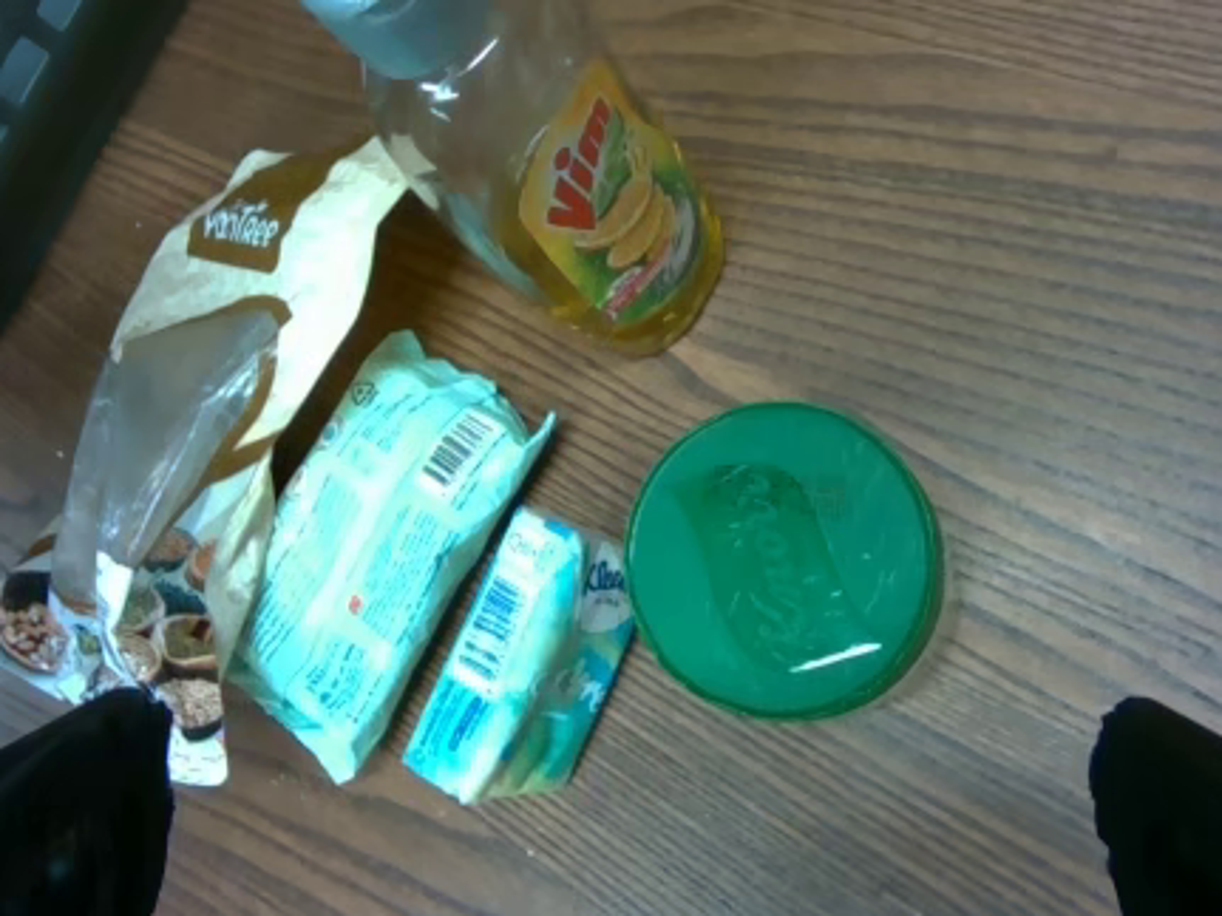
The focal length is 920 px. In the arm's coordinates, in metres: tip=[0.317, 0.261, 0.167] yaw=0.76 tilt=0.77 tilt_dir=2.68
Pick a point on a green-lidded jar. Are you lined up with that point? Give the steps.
Green-lidded jar: at (786, 577)
Spot straight below the gripper: (804, 711)
Offset right in the image ≈ -0.003 m
Offset up in the image ≈ 0.025 m
Image right, in the arm's axes = (cos(yaw), sin(yaw)) = (cos(0.76), sin(0.76)) = (0.725, 0.689)
Image up, in the arm's axes = (-sin(yaw), cos(yaw)) = (-0.689, 0.725)
Move = offset right × image right + offset up × image up = -0.003 × (0.725, 0.689) + 0.025 × (-0.689, 0.725) = (-0.019, 0.016) m
Target = tip + move = (0.317, 0.261) + (-0.019, 0.016) = (0.298, 0.277) m
Distance to move = √((-0.019)² + 0.016²) = 0.025 m
Lined up (within 0.02 m)? 0.025 ≥ 0.02, so no
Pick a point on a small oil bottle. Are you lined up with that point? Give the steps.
Small oil bottle: at (528, 143)
Spot straight below the gripper: (804, 711)
Offset right in the image ≈ -0.051 m
Offset up in the image ≈ 0.118 m
Image right, in the arm's axes = (cos(yaw), sin(yaw)) = (cos(0.76), sin(0.76)) = (0.725, 0.689)
Image up, in the arm's axes = (-sin(yaw), cos(yaw)) = (-0.689, 0.725)
Move = offset right × image right + offset up × image up = -0.051 × (0.725, 0.689) + 0.118 × (-0.689, 0.725) = (-0.118, 0.050) m
Target = tip + move = (0.317, 0.261) + (-0.118, 0.050) = (0.199, 0.311) m
Distance to move = √((-0.118)² + 0.050²) = 0.128 m
Lined up (within 0.02 m)? 0.128 ≥ 0.02, so no
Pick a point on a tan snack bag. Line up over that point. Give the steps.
Tan snack bag: at (111, 611)
Spot straight below the gripper: (804, 711)
Offset right in the image ≈ -0.201 m
Offset up in the image ≈ 0.022 m
Image right, in the arm's axes = (cos(yaw), sin(yaw)) = (cos(0.76), sin(0.76)) = (0.725, 0.689)
Image up, in the arm's axes = (-sin(yaw), cos(yaw)) = (-0.689, 0.725)
Move = offset right × image right + offset up × image up = -0.201 × (0.725, 0.689) + 0.022 × (-0.689, 0.725) = (-0.161, -0.123) m
Target = tip + move = (0.317, 0.261) + (-0.161, -0.123) = (0.156, 0.138) m
Distance to move = √((-0.161)² + (-0.123)²) = 0.203 m
Lined up already (within 0.02 m)? 0.203 ≥ 0.02, so no
